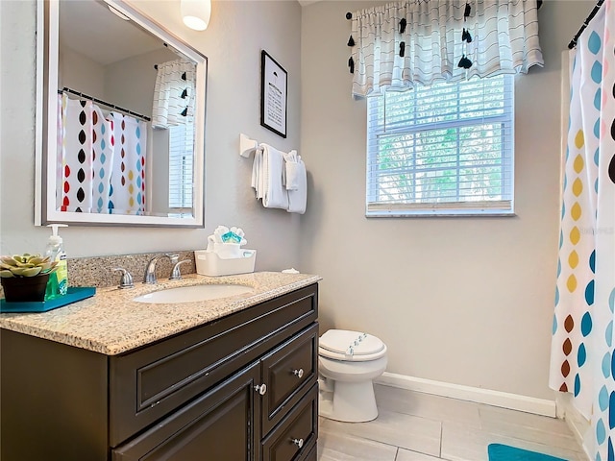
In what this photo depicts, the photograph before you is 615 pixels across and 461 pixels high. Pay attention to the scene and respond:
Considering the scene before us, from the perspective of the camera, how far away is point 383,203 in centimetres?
228

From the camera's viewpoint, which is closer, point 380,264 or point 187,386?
point 187,386

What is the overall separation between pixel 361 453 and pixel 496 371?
103cm

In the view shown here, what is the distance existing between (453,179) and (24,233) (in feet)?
7.01

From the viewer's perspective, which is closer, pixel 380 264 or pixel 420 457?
pixel 420 457

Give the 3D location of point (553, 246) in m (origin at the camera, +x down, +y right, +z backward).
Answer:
(0.09, 1.43, -1.88)

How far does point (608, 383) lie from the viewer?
3.62ft

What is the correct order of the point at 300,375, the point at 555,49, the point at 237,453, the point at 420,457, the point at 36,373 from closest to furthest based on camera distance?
1. the point at 36,373
2. the point at 237,453
3. the point at 300,375
4. the point at 420,457
5. the point at 555,49

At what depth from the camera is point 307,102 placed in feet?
8.19

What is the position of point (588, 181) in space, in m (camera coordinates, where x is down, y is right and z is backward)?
(-0.22, 1.29, -1.49)

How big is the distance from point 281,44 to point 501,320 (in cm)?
230

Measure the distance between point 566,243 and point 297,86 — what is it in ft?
6.53

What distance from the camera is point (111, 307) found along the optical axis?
81 centimetres

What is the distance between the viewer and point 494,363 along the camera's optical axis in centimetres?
201

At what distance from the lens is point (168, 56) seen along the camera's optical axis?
1354mm

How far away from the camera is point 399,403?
201cm

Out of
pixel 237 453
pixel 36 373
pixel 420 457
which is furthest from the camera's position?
pixel 420 457

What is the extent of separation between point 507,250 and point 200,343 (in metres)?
1.91

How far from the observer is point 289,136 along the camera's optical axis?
2344 mm

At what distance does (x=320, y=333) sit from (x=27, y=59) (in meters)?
2.16

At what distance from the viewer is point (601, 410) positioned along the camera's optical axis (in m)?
1.16

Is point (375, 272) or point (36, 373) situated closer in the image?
point (36, 373)

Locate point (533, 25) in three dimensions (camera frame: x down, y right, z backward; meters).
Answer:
(-1.15, 1.27, -1.82)
